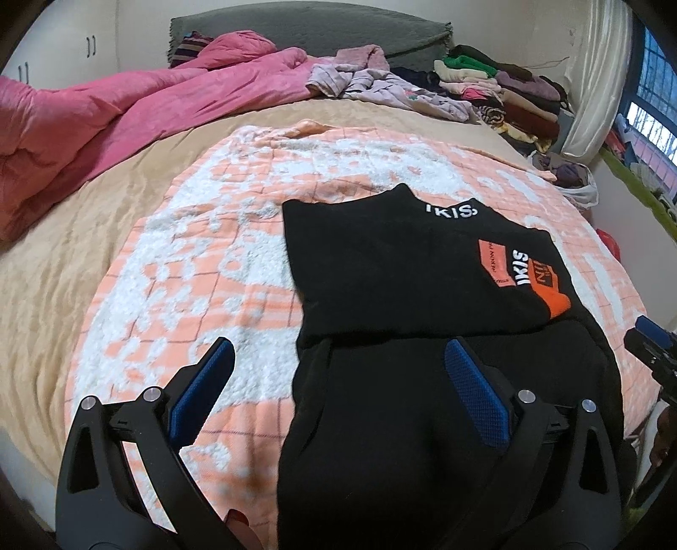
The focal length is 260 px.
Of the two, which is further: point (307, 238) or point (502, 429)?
point (307, 238)

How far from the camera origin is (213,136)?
0.507 metres

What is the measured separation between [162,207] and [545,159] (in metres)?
1.889

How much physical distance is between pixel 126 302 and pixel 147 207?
0.177m

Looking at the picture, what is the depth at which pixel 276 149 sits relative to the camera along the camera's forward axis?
43.1cm

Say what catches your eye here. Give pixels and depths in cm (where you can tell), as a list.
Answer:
- pink quilt (126, 102)
- orange-and-white blanket (203, 271): 23.7 cm
- black sweater (403, 271): 23.3 cm

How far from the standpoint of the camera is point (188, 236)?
262 millimetres

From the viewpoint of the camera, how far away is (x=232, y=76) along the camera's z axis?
62.5 cm

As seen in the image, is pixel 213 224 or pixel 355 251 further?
pixel 213 224

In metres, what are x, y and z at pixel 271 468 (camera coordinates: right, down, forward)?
(-0.046, 0.136, 0.136)

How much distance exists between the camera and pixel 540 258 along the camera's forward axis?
28.6 cm

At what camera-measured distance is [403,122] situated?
67.3cm

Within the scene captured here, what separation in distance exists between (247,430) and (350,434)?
2.80 inches

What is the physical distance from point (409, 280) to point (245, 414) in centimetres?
17.4

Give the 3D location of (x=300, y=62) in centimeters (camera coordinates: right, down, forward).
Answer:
(-21.9, -119.1, 113.5)

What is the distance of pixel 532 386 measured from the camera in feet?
0.561

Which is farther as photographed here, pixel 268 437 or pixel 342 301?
pixel 342 301

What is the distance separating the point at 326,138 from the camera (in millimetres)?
486
